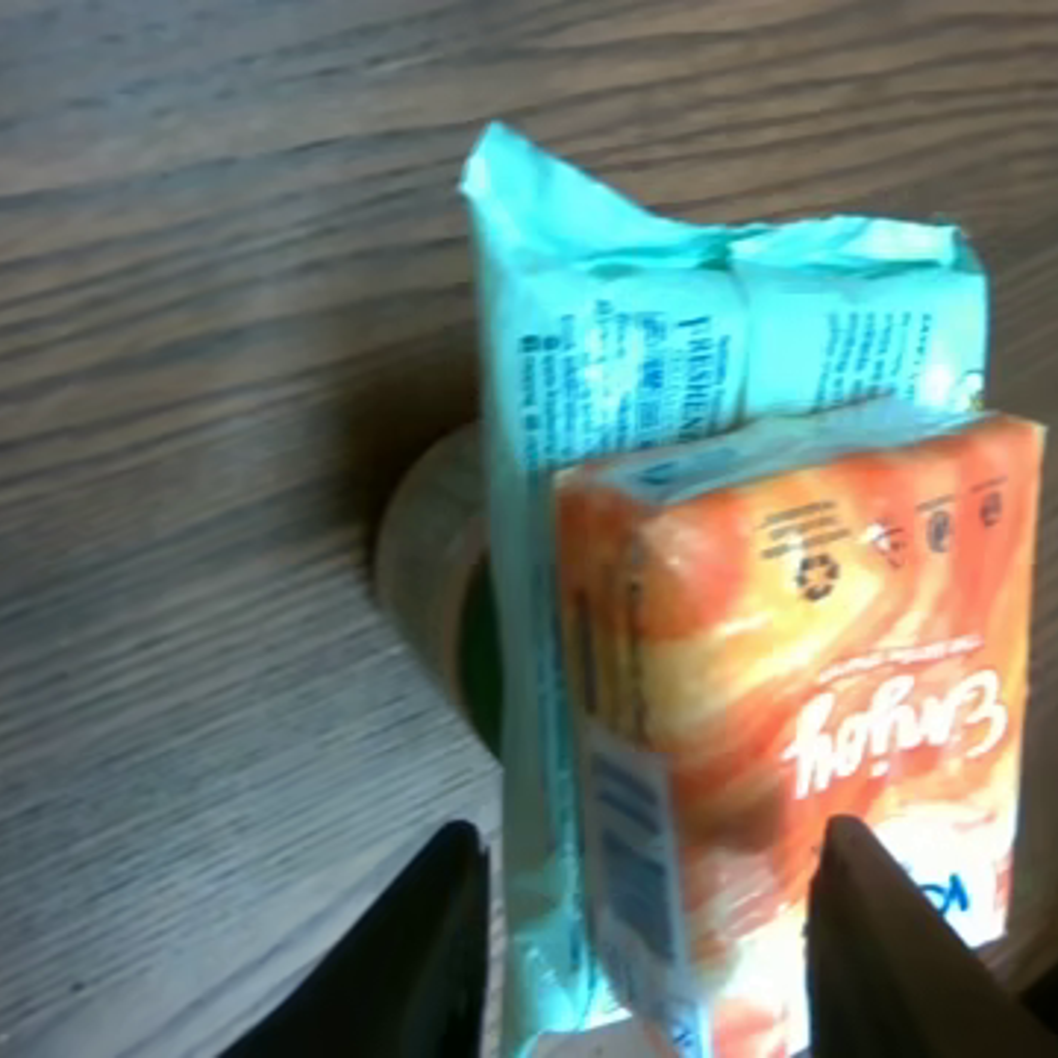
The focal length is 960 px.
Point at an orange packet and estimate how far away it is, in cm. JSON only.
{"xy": [797, 553], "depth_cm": 9.9}
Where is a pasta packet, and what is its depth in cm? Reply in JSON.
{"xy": [674, 327], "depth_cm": 11.0}
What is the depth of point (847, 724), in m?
0.106
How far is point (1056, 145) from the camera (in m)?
0.280
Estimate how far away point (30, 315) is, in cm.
17.0
